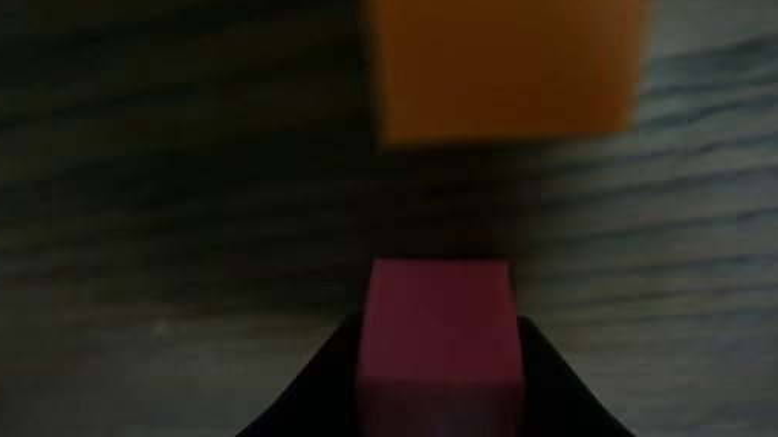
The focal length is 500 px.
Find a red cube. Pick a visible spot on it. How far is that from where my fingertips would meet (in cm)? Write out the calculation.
Where the fingertips would meet: at (433, 346), depth ≈ 9.6 cm
Red cube: at (440, 373), depth ≈ 7.4 cm
Ahead = object depth − fingertip depth = 7.4 − 9.6 = -2.2 cm
Right of the fingertips ≈ 0.1 cm
Down from the fingertips ≈ -0.4 cm
Distance = √(ahead² + right² + down²) = √((-2.2)² + 0.1² + (-0.4)²) = 2.2 cm
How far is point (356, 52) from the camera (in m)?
0.07
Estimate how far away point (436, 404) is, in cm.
7.4
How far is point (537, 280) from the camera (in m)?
0.10
